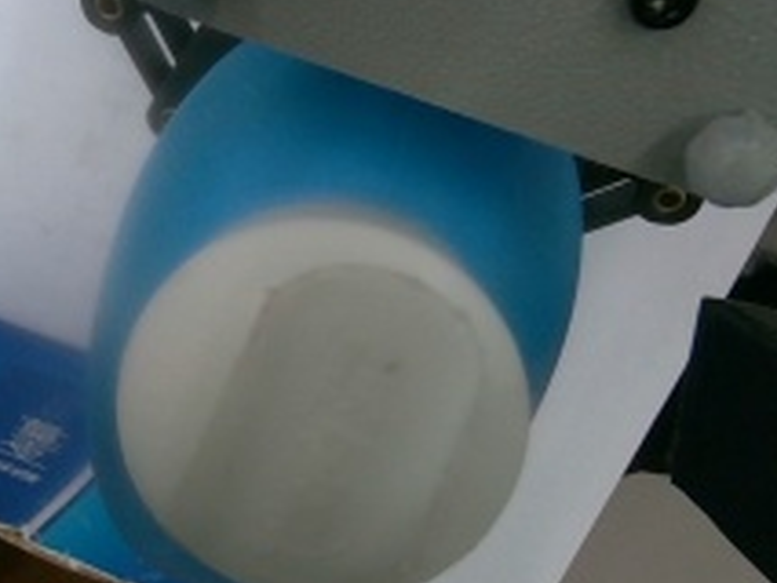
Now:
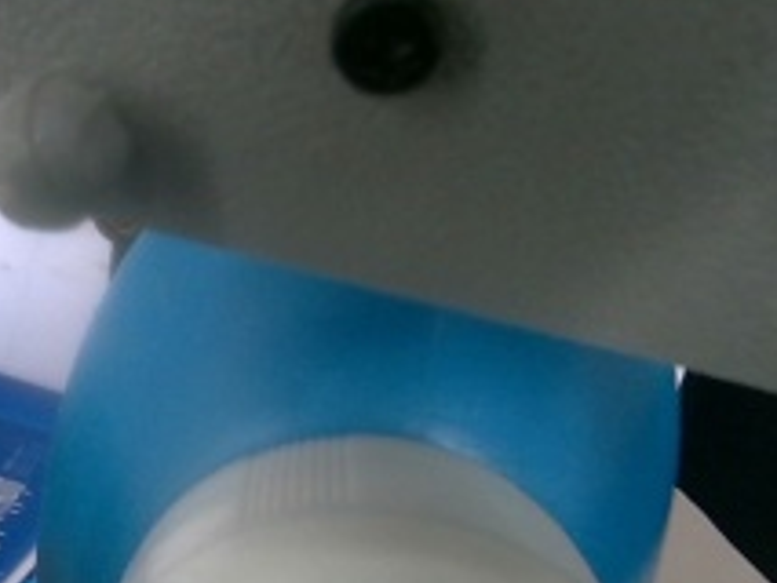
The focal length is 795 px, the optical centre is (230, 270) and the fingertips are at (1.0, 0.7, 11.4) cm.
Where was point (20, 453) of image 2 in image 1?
[54, 401]
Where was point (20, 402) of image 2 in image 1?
[50, 357]
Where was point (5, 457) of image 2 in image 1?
[42, 403]
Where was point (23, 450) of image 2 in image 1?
[57, 398]
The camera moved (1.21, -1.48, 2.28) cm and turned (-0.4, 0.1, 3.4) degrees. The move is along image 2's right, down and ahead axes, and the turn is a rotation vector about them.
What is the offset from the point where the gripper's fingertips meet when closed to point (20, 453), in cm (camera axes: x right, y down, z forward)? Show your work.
Match in image 1: (54, 401)
Lens distortion: small
Corrected for the turn = (54, 401) rotated by (0.4, -0.1, -3.4) degrees = (61, 406)
Parallax in y = 406 - 453 = -47 px
Pixels from centre = 406 - 270 = 136 px
Depth = (focal length * move down - pixels from centre * move ahead) / parallax = (795 * (-1.48) - 136 * 2.28) / (-47) = (-1176.6 - 310.08) / (-47) = -1486.68 / (-47) = 31.6 cm
Right of the camera = (x - centre x) * depth / focal length = (20 - 230) * 31.6 / 795 = -8.3 cm
Down from the camera = (y - centre y) * depth / focal length = (453 - 270) * 31.6 / 795 = 7.3 cm
From the fingertips = (right, down, depth) - fingertips = (-8.3, 7.3, 31.6) - (1.0, 0.7, 11.4) = (-9.3, 6.6, 20.2) cm
Between the fingers? no
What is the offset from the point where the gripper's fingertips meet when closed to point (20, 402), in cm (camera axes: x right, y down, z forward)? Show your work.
Match in image 1: (50, 357)
Lens distortion: small
Corrected for the turn = (50, 357) rotated by (0.4, -0.1, -3.4) degrees = (54, 362)
Parallax in y = 362 - 402 = -40 px
Pixels from centre = 362 - 270 = 92 px
Depth = (focal length * move down - pixels from centre * move ahead) / parallax = (795 * (-1.48) - 92 * 2.28) / (-40) = (-1176.6 - 209.76) / (-40) = -1386.36 / (-40) = 34.7 cm
Right of the camera = (x - centre x) * depth / focal length = (20 - 230) * 34.7 / 795 = -9.2 cm
Down from the camera = (y - centre y) * depth / focal length = (402 - 270) * 34.7 / 795 = 5.8 cm
From the fingertips = (right, down, depth) - fingertips = (-9.2, 5.8, 34.7) - (1.0, 0.7, 11.4) = (-10.2, 5.1, 23.3) cm
Between the fingers? no
